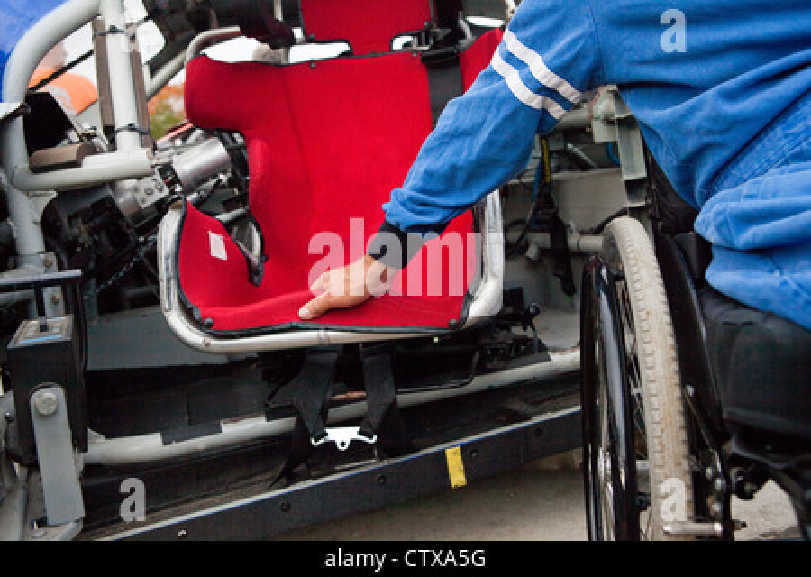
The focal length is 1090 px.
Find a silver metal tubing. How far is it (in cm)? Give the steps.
Position in the image: (285, 424)
Edges: (87, 460), (577, 363)
Size in pixels = sqrt((577 - 87)^2 + (460 - 363)^2) = 500 px
Physical size: about 93.5 cm
Depth = focal length * physical size / size in pixels = 1090 * 93.5 / 500 = 203.8 cm
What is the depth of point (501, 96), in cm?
152.2
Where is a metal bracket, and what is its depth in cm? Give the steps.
Position in the image: (56, 457)
Edges: (45, 384), (67, 523)
Size in pixels = sqrt((67 - 45)^2 + (523 - 384)^2) = 141 px
Physical size: about 21.9 cm
Depth = focal length * physical size / size in pixels = 1090 * 21.9 / 141 = 169.3 cm
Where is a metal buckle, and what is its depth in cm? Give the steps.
Position in the image: (343, 437)
Edges: (310, 439), (375, 437)
Size in pixels = sqrt((375 - 310)^2 + (439 - 437)^2) = 65 px
Physical size: about 11.9 cm
Depth = focal length * physical size / size in pixels = 1090 * 11.9 / 65 = 199.6 cm
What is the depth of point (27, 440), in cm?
170.0
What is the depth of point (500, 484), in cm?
247.0
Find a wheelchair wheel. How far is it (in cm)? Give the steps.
Position in the image: (631, 395)
Edges: (620, 219), (638, 536)
Size in pixels = sqrt((638 - 620)^2 + (536 - 219)^2) = 318 px
Physical size: about 45.3 cm
Depth = focal length * physical size / size in pixels = 1090 * 45.3 / 318 = 155.3 cm
